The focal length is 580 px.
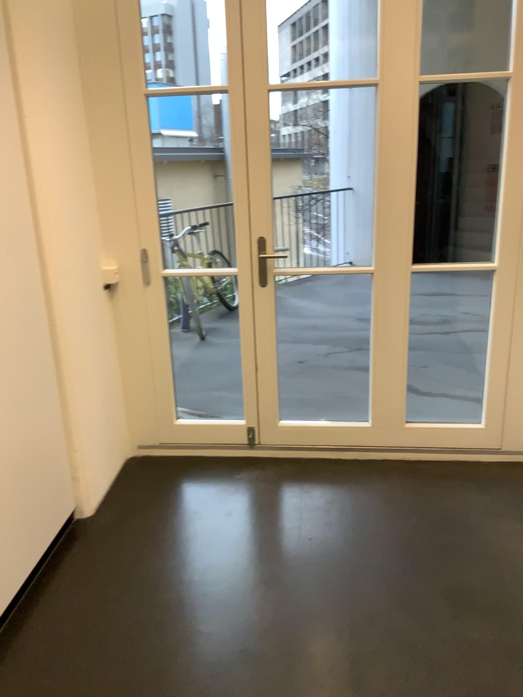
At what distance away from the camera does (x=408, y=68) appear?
238cm

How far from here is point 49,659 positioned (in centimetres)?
177

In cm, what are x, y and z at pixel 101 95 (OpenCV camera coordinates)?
(-69, -106, 251)

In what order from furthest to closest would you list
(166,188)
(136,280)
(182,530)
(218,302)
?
(218,302), (166,188), (136,280), (182,530)

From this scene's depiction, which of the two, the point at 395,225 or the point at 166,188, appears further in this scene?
the point at 166,188

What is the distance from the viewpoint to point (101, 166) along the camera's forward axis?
2.60 m

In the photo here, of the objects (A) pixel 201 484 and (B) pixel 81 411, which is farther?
(A) pixel 201 484

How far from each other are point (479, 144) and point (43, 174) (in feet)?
9.67

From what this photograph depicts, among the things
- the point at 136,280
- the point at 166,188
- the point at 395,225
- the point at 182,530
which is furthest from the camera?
the point at 166,188

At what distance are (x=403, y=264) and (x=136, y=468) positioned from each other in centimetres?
162

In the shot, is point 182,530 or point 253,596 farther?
point 182,530

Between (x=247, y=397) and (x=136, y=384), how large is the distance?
0.56 m

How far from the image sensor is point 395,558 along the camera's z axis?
84.9 inches

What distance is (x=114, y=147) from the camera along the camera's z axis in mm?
2561

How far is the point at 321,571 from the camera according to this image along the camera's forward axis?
210 cm

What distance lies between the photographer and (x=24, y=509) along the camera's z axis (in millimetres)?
1999

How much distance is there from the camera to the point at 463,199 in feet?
13.4

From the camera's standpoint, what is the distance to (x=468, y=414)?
3.36m

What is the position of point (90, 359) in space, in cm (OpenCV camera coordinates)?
(-75, 8, 256)

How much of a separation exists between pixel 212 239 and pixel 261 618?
10.3 ft

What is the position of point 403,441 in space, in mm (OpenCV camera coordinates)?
(698, 490, 2844)

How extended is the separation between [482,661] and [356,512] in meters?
0.82

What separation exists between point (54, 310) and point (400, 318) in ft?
4.99
